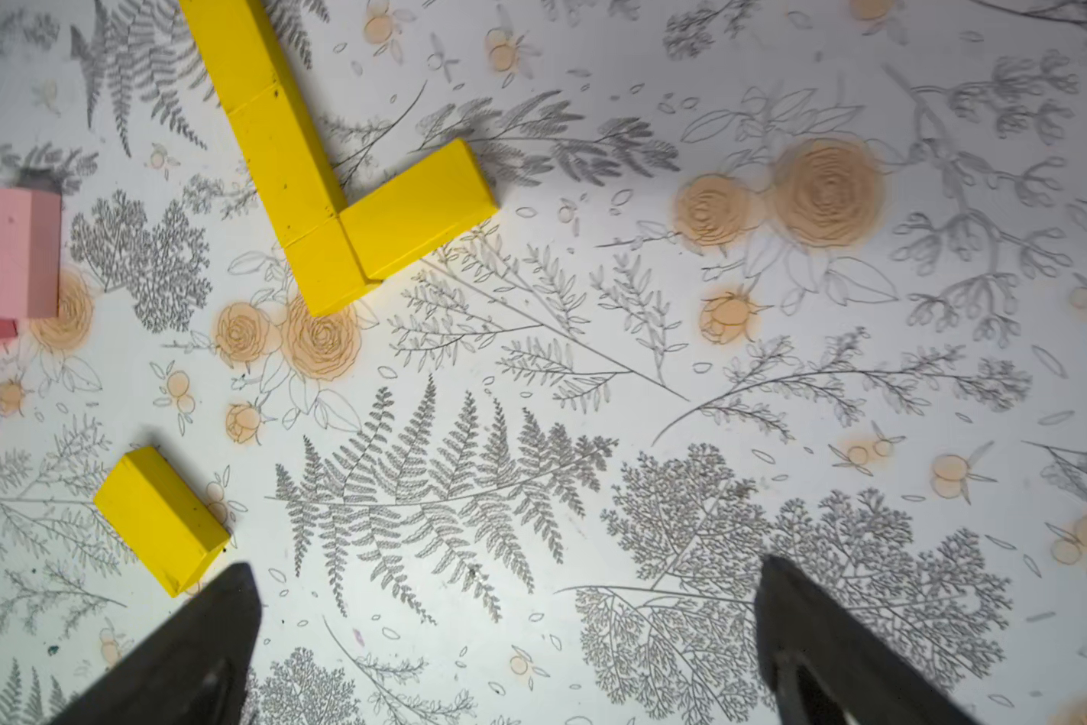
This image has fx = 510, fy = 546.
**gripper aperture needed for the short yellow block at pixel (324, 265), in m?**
0.028 m or so.

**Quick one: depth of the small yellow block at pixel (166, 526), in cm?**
24.0 cm or so.

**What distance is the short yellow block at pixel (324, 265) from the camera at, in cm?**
Roughly 22.0 cm.

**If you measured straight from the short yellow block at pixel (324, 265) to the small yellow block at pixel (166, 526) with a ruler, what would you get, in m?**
Straight line: 0.140 m.

